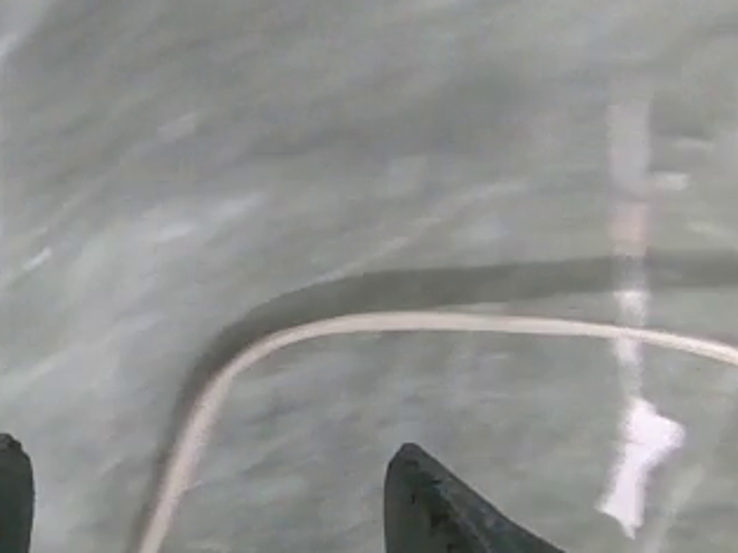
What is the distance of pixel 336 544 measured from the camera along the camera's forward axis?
0.238 metres

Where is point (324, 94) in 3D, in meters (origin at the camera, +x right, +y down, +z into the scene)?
(-0.009, -0.035, 0.199)

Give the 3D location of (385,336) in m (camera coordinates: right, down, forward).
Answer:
(0.003, 0.013, 0.222)

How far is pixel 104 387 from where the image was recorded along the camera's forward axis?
0.208 m

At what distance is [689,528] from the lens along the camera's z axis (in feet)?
0.868

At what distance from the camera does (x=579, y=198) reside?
223 millimetres

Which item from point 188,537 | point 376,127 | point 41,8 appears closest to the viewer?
point 41,8

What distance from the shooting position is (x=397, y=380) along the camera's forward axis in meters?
0.227

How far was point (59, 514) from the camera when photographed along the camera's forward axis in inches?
8.50

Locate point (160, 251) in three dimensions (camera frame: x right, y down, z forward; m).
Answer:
(-0.042, -0.005, 0.201)

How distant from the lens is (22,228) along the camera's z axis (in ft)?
0.630

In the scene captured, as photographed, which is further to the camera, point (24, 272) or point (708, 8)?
point (708, 8)

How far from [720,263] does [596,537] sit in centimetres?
7.4

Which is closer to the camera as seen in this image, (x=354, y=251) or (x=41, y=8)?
(x=41, y=8)

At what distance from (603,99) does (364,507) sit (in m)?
0.104

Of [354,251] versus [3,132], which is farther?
[354,251]

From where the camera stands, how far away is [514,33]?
206mm

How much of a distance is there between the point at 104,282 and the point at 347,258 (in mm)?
51

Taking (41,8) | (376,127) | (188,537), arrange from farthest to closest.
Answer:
(188,537), (376,127), (41,8)

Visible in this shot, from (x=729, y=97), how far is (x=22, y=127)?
0.476ft

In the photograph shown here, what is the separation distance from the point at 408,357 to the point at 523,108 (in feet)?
0.189

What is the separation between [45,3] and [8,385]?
0.077 m

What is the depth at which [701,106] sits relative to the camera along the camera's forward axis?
8.76 inches
